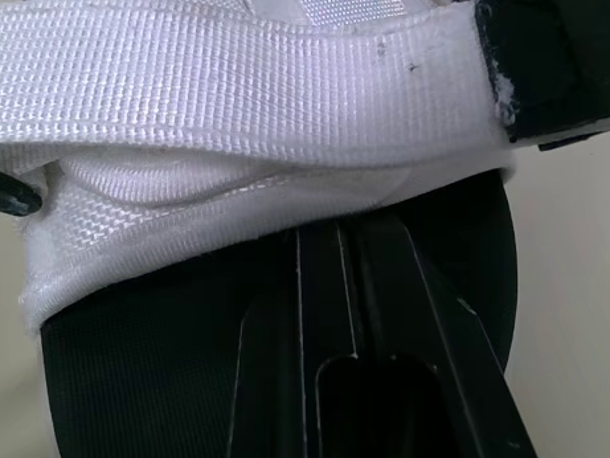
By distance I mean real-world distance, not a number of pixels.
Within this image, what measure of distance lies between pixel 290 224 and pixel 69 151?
36 mm

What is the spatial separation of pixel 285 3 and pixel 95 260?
0.049 meters

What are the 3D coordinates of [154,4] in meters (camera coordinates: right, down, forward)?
(-0.022, -0.033, 0.073)

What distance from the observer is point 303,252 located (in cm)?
7.2

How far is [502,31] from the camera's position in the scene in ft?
0.207

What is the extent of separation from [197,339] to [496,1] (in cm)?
6.4

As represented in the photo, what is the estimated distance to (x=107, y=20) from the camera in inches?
2.79

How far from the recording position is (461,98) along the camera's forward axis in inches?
2.61

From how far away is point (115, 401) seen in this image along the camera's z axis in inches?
3.23

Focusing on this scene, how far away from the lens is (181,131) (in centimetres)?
7.1

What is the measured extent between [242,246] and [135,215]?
1.6 centimetres

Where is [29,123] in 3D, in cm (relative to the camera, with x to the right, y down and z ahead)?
(-3.7, -1.4, 6.9)

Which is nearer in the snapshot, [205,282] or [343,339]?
[343,339]

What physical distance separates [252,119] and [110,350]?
0.144 feet

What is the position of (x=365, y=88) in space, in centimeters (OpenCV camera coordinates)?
(0.8, -1.9, 6.9)

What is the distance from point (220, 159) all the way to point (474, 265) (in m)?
0.048

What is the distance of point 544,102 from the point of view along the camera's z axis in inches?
2.46

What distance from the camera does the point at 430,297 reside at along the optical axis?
64 millimetres

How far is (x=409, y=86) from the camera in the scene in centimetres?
6.8
